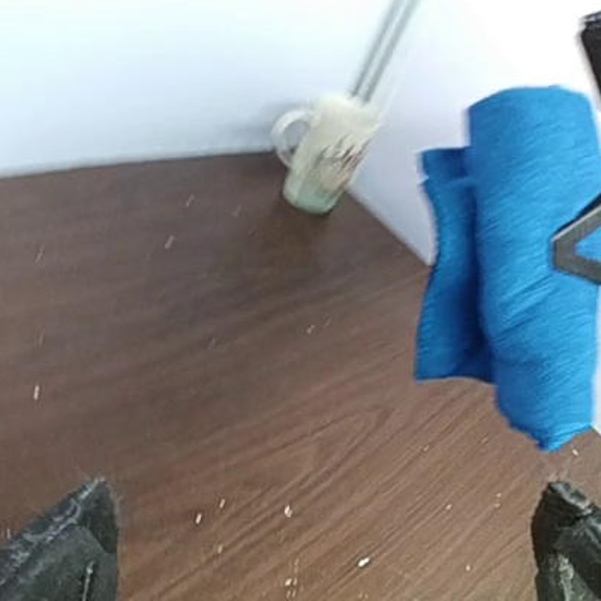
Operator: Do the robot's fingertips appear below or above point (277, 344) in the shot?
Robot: Below
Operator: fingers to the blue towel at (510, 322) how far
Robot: Approximately 12.7 cm
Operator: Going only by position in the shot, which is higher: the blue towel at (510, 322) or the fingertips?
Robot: The blue towel at (510, 322)
